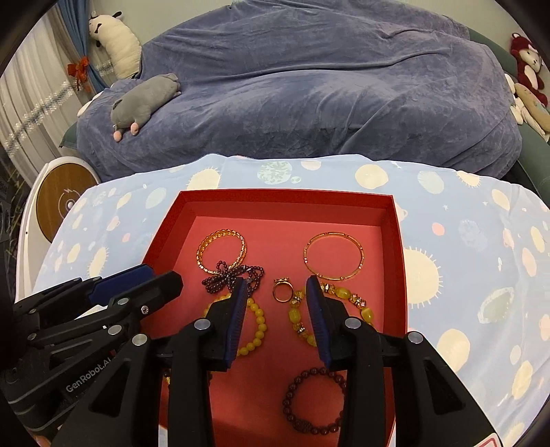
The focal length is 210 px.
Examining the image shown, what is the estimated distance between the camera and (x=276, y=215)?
0.243 m

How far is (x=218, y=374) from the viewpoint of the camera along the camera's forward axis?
0.522ft

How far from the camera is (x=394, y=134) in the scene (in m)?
0.592

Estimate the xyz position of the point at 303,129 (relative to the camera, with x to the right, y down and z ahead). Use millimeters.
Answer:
(89, -334, 643)

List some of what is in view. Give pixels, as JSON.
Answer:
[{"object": "gold ring", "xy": [283, 281]}]

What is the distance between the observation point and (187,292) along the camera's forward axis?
0.214 meters

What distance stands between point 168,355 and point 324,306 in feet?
0.228

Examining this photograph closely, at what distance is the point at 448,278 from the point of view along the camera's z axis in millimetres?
169

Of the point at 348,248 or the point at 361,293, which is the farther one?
the point at 348,248

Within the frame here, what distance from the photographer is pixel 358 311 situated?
0.174 metres

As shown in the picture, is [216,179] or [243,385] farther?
[216,179]

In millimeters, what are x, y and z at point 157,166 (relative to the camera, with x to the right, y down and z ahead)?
(-529, -291, 816)

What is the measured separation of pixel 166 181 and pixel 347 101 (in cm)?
58.4

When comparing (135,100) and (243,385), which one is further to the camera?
(135,100)

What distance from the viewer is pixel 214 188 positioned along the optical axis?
310 mm

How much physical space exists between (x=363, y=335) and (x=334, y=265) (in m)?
0.138

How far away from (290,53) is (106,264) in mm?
1070

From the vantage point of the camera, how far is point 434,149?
0.571 metres
